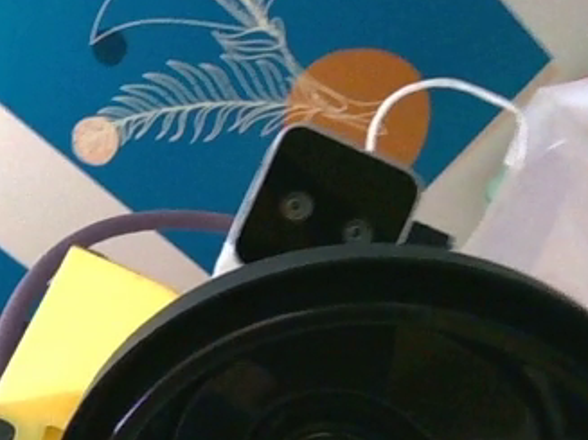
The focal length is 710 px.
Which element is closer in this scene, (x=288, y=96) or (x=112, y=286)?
(x=112, y=286)

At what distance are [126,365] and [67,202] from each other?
2.256 ft

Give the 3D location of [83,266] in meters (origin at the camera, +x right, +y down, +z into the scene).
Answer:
(-0.036, 0.008, 0.118)

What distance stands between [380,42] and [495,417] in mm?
694

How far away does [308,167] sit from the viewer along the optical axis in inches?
7.67

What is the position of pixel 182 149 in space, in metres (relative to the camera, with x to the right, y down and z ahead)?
(-0.118, -0.073, 0.744)

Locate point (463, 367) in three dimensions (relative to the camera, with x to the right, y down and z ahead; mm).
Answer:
(22, 19, 94)

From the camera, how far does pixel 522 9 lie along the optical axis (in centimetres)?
77.9

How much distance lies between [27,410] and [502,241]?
0.347m

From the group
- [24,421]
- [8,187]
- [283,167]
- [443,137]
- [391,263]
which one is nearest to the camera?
[391,263]

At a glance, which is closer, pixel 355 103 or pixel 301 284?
pixel 301 284

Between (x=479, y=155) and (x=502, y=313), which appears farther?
(x=479, y=155)

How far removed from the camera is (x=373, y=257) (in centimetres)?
8.1

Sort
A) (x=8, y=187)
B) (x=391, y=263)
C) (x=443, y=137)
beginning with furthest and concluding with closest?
(x=443, y=137), (x=8, y=187), (x=391, y=263)

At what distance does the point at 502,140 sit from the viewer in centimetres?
81.3

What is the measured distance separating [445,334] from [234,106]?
0.671 metres

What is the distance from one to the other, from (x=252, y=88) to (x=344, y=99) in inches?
3.82

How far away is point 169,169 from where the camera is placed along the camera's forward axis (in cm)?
74.7

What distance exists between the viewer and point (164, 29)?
0.711 m

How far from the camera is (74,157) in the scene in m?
0.724

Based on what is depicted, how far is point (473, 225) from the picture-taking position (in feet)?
2.738

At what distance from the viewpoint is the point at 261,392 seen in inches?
3.78

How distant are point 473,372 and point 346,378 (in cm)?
1.6
